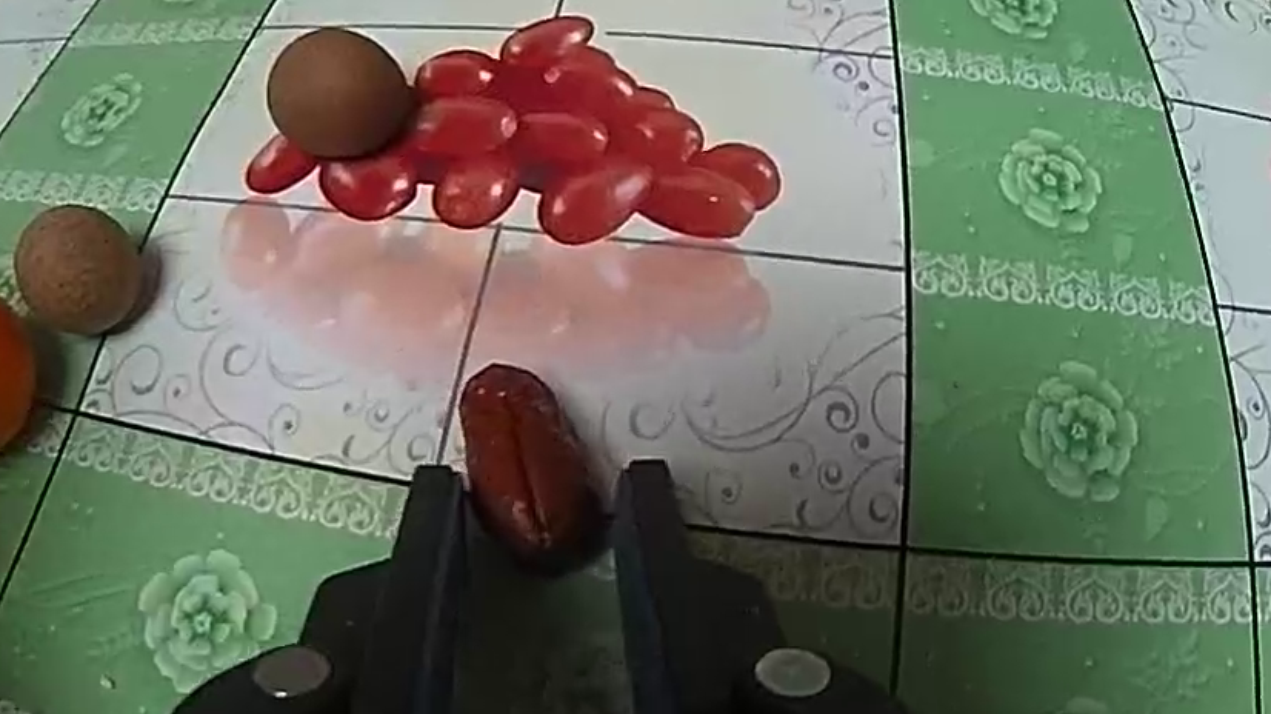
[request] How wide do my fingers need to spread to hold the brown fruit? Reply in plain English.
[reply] The brown fruit: about 3 cm.
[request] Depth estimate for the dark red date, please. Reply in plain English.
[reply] That's 12 cm.
